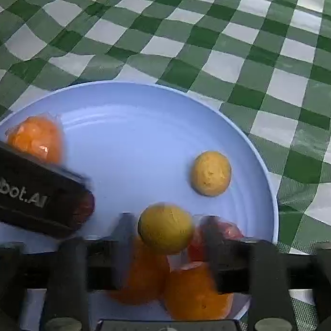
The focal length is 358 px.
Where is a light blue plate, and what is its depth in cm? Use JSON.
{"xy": [134, 116], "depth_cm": 25.7}
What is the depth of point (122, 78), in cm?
29.6
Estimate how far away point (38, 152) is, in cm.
21.0
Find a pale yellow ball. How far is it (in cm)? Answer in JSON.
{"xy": [210, 173], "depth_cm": 21.6}
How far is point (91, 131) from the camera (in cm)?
25.0
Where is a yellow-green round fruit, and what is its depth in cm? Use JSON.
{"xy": [165, 228], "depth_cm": 13.5}
